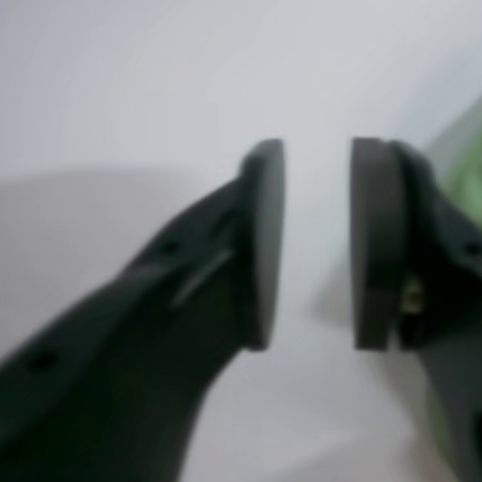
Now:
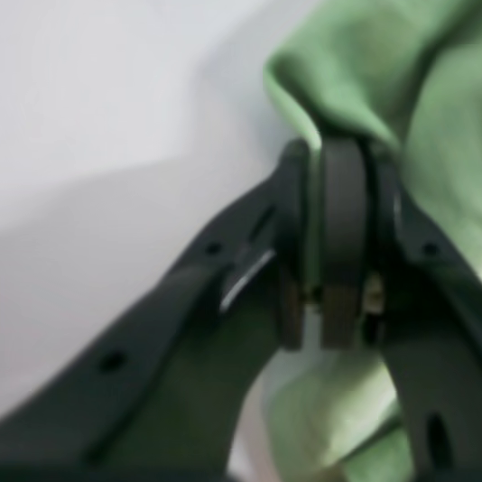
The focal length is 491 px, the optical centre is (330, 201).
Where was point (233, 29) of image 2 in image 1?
[420, 142]
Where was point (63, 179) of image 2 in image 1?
[305, 239]
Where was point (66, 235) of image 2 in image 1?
[303, 274]
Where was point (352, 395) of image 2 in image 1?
out of view
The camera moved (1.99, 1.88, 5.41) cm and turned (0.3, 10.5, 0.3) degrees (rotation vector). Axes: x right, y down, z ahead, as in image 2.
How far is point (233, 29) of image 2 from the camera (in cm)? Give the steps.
Same point in image 1: (420, 142)
Lens distortion: small
Corrected for the turn = (420, 142) rotated by (-0.3, -10.5, -0.3) degrees = (329, 145)
Shift in y = 145 - 29 = 116 px
Pixels from centre = 145 - 201 = -56 px
Depth = (focal length * move down - pixels from centre * move ahead) / shift = (491 * 1.88 - (-56) * 5.41) / 116 = (923.08 - (-302.96)) / 116 = 1226.04 / 116 = 10.6 cm
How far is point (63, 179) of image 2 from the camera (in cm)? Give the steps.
Same point in image 1: (305, 239)
Lens distortion: small
Corrected for the turn = (305, 239) rotated by (-0.3, -10.5, -0.3) degrees = (213, 243)
Shift in x = 213 - 63 = 150 px
Pixels from centre = 213 - 330 = -117 px
Depth = (focal length * move right - pixels from centre * move ahead) / shift = (491 * 1.99 - (-117) * 5.41) / 150 = (977.09 - (-632.97)) / 150 = 1610.06 / 150 = 10.7 cm
